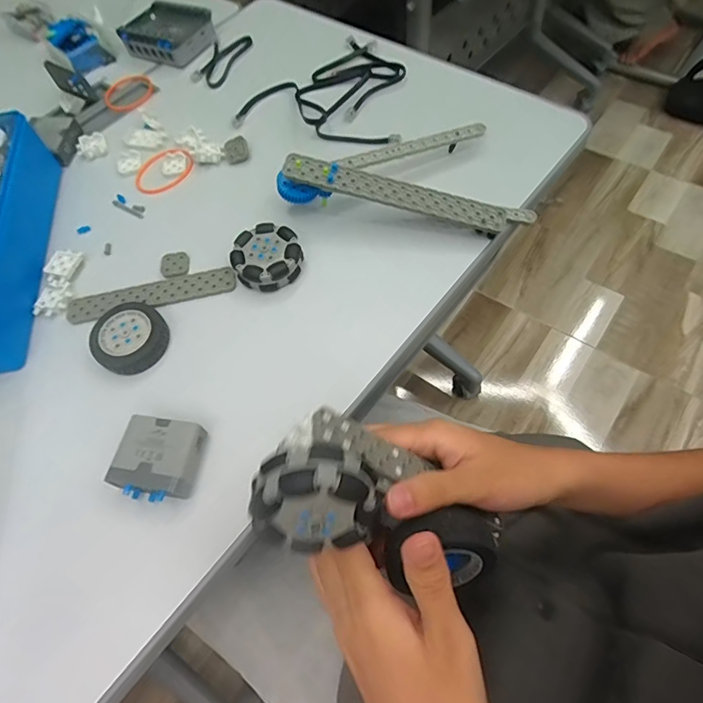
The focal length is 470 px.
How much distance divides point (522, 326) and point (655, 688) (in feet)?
3.068

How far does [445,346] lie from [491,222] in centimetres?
54.3

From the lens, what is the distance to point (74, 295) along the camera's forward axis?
0.428 meters

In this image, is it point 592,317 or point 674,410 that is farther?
point 592,317

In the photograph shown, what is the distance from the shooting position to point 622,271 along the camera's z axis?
112.3 cm

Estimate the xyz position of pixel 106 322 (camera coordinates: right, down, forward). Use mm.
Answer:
(-206, -25, 397)

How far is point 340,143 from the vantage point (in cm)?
51.0

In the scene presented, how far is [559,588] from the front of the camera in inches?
13.48

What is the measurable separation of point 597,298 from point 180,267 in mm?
975

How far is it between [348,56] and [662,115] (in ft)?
3.901

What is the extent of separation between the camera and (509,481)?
10.82 inches

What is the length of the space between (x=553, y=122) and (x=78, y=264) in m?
0.513

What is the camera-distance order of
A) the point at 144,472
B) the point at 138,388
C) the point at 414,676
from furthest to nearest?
the point at 138,388, the point at 144,472, the point at 414,676

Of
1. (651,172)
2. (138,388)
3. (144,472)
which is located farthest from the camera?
(651,172)

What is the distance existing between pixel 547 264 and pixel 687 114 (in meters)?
0.614

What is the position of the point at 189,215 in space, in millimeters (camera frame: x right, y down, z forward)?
(-161, -135, 468)

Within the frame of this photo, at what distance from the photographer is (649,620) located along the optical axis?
251 mm

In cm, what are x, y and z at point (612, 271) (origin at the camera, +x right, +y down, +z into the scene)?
(61.9, -19.0, 112.2)

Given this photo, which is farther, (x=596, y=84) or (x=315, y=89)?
(x=596, y=84)

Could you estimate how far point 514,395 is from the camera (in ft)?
3.292

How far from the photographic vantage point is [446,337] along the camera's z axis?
3.584 ft

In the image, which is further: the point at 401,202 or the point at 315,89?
the point at 315,89

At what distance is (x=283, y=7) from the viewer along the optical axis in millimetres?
612
